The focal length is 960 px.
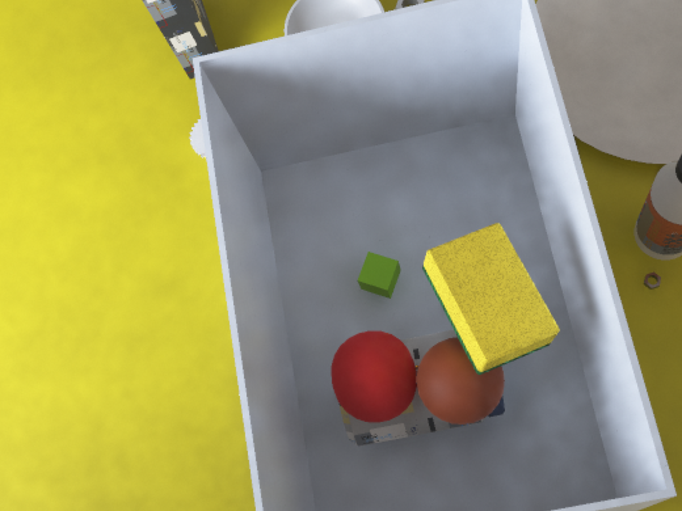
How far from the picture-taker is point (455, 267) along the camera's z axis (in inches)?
27.00

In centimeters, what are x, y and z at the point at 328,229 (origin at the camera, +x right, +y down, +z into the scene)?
(-1.2, -2.4, 91.1)

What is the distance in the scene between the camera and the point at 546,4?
939 millimetres

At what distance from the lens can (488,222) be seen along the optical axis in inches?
35.06

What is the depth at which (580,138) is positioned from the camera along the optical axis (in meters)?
0.891

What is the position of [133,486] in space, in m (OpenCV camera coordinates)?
(-0.187, 0.209, 0.865)

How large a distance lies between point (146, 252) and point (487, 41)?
0.384 meters

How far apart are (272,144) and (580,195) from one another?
32.4 cm

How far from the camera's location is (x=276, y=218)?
0.922 meters

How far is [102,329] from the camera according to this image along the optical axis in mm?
915

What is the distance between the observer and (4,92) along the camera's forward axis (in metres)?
1.014

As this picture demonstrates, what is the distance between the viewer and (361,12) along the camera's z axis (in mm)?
974

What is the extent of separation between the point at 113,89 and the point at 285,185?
0.724ft

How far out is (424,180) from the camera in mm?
912

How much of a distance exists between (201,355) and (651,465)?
42.6cm

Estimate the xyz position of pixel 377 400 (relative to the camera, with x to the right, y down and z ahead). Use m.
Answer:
(0.027, 0.107, 0.712)

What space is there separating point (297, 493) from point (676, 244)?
0.378 metres

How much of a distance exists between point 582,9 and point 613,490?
455mm
